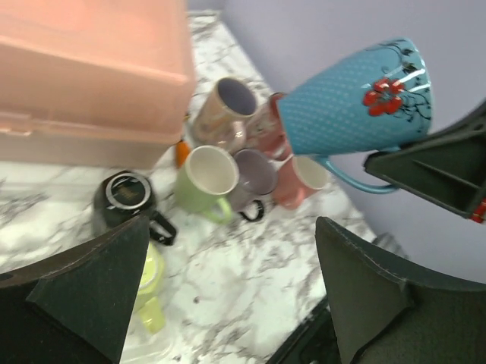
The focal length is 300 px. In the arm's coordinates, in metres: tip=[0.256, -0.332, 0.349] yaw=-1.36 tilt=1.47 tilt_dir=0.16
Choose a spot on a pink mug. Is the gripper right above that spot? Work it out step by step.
Pink mug: pixel (302, 177)
Where the gripper would land: (118, 319)
Error right in the image ~ 0.261 m
Error up in the image ~ 0.258 m
Image right, in the arm's axes = (cos(yaw), sin(yaw)) = (cos(-1.36), sin(-1.36)) = (0.209, -0.978)
Image up, in the arm's axes = (-sin(yaw), cos(yaw)) = (0.978, 0.209)
Move = error right * image right + error up * image up = 0.261 * (0.209, -0.978) + 0.258 * (0.978, 0.209) = (0.307, -0.201) m
Goal = tip + move = (0.256, -0.332) + (0.307, -0.201) = (0.563, -0.533) m
Length of the move = sqrt(0.307**2 + (-0.201)**2) = 0.367 m
Lined up (within 0.02 m)? 0.367 >= 0.02, so no
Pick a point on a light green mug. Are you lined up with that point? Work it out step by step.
Light green mug: pixel (208, 174)
Where the gripper would land: (118, 319)
Error right in the image ~ 0.078 m
Error up in the image ~ 0.211 m
Image right, in the arm's axes = (cos(yaw), sin(yaw)) = (cos(-1.36), sin(-1.36)) = (0.209, -0.978)
Image up, in the arm's axes = (-sin(yaw), cos(yaw)) = (0.978, 0.209)
Move = error right * image right + error up * image up = 0.078 * (0.209, -0.978) + 0.211 * (0.978, 0.209) = (0.223, -0.032) m
Goal = tip + move = (0.256, -0.332) + (0.223, -0.032) = (0.479, -0.364) m
Length of the move = sqrt(0.223**2 + (-0.032)**2) = 0.225 m
Lined up (within 0.02 m)? 0.225 >= 0.02, so no
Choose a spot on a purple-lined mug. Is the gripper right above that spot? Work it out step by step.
Purple-lined mug: pixel (257, 182)
Where the gripper would land: (118, 319)
Error right in the image ~ 0.174 m
Error up in the image ~ 0.233 m
Image right, in the arm's axes = (cos(yaw), sin(yaw)) = (cos(-1.36), sin(-1.36)) = (0.209, -0.978)
Image up, in the arm's axes = (-sin(yaw), cos(yaw)) = (0.978, 0.209)
Move = error right * image right + error up * image up = 0.174 * (0.209, -0.978) + 0.233 * (0.978, 0.209) = (0.264, -0.121) m
Goal = tip + move = (0.256, -0.332) + (0.264, -0.121) = (0.520, -0.453) m
Length of the move = sqrt(0.264**2 + (-0.121)**2) = 0.290 m
Lined up (within 0.02 m)? 0.290 >= 0.02, so no
